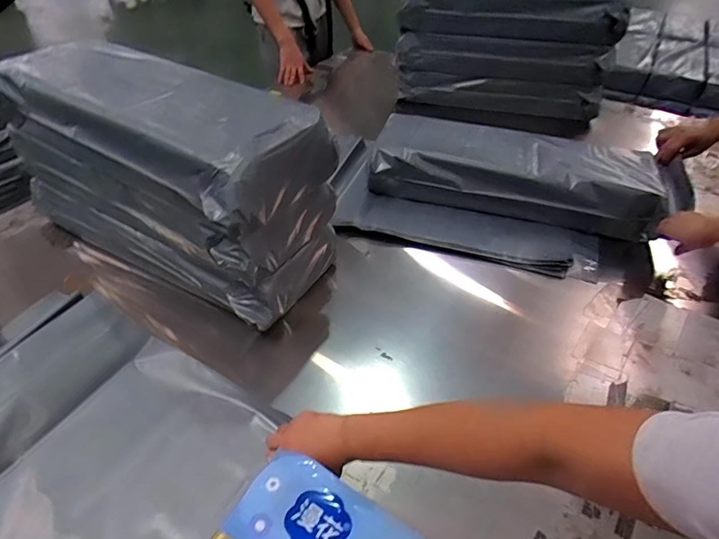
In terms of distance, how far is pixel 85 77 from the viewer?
2.310 feet

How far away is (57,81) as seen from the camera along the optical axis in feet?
2.336

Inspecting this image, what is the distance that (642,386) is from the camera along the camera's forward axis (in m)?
0.710

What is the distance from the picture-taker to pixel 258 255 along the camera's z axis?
65.9cm

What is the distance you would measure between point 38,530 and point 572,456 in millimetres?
608

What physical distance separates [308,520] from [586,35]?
1432 mm

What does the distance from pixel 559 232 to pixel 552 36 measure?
0.642m

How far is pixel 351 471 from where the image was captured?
0.589 metres

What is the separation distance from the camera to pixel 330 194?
0.779 meters

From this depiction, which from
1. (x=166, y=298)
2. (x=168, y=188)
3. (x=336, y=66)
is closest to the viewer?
(x=168, y=188)

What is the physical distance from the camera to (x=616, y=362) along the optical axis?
29.24 inches

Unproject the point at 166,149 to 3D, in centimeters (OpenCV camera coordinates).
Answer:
(-26.1, -16.1, 59.2)

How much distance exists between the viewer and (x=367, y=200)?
3.570ft

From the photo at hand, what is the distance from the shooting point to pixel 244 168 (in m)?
0.555

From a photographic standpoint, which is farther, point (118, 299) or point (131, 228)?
point (118, 299)

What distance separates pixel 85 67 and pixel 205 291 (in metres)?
0.419

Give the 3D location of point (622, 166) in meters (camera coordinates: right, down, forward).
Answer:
(0.582, -0.229, 1.007)

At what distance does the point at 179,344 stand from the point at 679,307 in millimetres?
1035

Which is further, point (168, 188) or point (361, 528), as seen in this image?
point (168, 188)

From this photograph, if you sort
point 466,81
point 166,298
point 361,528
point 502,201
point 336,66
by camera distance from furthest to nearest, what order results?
point 336,66
point 466,81
point 502,201
point 166,298
point 361,528

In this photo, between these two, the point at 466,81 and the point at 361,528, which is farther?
the point at 466,81

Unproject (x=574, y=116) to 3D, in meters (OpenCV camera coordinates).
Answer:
(0.695, -0.496, 1.472)

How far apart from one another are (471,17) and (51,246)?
1240 millimetres
